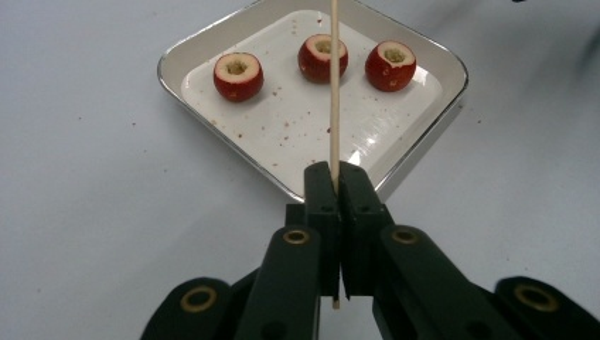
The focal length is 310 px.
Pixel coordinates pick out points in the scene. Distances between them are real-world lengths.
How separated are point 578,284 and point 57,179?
0.859 feet

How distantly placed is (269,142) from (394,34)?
12.4 cm

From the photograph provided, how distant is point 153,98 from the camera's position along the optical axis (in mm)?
190

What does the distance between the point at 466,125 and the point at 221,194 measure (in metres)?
0.155

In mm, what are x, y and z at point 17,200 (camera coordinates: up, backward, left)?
(-15, -151, 140)

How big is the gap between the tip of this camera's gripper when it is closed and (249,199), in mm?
57

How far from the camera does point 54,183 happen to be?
6.18 inches

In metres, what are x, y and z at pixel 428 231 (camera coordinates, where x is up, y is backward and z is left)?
(-0.031, -0.154, -0.064)

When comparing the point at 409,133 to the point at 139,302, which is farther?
the point at 409,133

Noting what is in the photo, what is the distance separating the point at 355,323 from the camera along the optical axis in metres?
0.130

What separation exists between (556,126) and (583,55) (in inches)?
3.53

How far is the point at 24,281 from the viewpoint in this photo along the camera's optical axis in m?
0.132

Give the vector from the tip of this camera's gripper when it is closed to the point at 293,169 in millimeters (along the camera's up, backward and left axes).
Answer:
(8, -52, 13)

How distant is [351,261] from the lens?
7.6cm

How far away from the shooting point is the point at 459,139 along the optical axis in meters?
0.186

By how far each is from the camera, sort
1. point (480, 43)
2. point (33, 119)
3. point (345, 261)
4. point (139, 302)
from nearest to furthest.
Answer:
point (345, 261) < point (139, 302) < point (33, 119) < point (480, 43)

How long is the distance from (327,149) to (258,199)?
48 millimetres

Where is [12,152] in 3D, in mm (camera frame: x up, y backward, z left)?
(10, -165, 156)

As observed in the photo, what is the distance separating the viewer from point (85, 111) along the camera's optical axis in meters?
0.183

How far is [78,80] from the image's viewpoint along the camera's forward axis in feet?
0.642

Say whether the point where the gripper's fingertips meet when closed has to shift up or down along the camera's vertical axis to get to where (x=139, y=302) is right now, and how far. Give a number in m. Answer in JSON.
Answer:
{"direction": "down", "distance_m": 0.049}

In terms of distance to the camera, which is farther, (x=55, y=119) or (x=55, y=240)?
(x=55, y=119)

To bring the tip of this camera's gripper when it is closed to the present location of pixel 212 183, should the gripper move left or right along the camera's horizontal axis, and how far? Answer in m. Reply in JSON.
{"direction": "left", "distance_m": 0.055}

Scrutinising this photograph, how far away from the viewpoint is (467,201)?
0.164m

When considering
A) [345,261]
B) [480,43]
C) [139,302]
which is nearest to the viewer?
[345,261]

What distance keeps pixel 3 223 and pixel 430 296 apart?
0.616 feet

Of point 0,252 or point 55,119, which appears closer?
point 0,252
